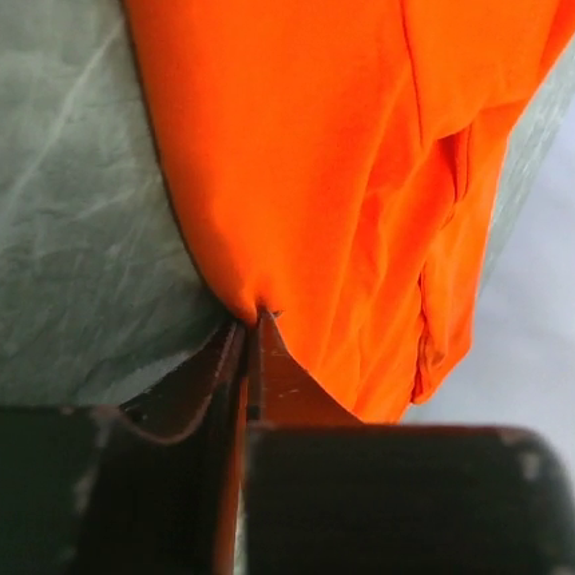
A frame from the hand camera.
how far is the fabric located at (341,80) off the gripper centerline, left or right? I need it in centimetres.
Right by 2.3cm.
Tool tip moves 5cm along its heading. Still short of the fabric afterwards? True or false?
False.
